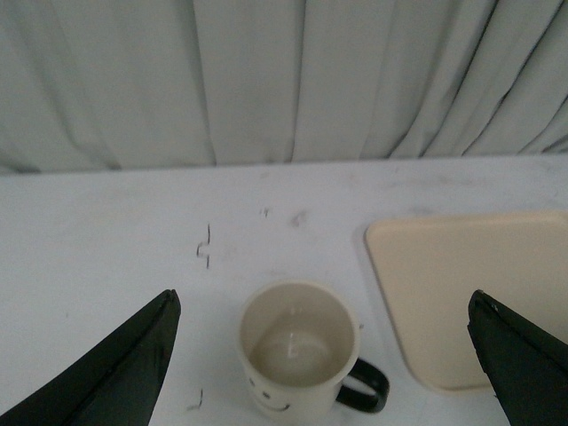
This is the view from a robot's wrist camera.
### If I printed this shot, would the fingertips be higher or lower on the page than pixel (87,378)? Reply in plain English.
The fingertips are higher in the shot.

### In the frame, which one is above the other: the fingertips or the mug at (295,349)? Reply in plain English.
The fingertips appear above the mug at (295,349) in the frame.

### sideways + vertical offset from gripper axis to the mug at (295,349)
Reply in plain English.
The in-plane displacement from the gripper axis to the mug at (295,349) amounts to 2 mm right and 214 mm down.

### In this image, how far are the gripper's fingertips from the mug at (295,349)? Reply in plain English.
From the fingertips, the distance to the mug at (295,349) comes to 265 mm.

